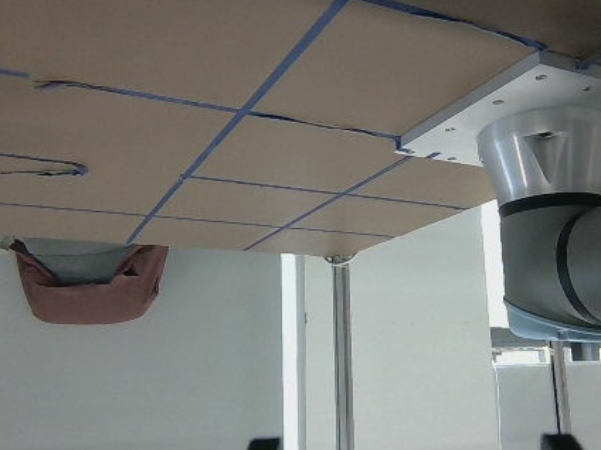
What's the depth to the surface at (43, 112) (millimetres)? 696mm
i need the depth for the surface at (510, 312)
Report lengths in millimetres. 663mm
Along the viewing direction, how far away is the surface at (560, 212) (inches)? 25.0in
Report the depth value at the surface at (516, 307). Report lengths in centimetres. 65.5cm
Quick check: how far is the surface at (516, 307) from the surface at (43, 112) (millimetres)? 521mm
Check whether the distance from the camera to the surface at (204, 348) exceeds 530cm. no
